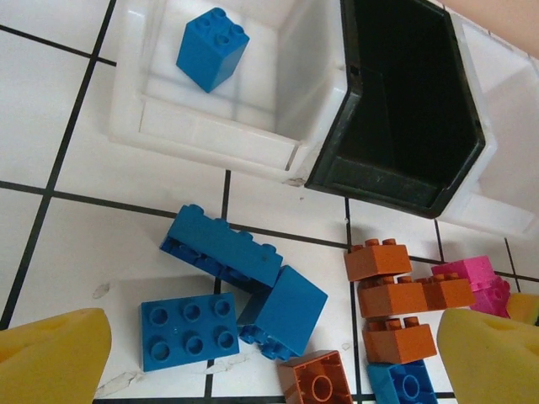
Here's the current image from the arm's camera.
Does a move to the right take the gripper away from the orange-brown lego located at 390,342? (yes/no)
no
Measured from the gripper's fingertips, which is farther: the blue brick located at 278,320 or the blue lego located at 214,42?
the blue lego
Is the blue lego located at 214,42 located up or down from the orange-brown lego located at 390,342, as seen in the picture?
up
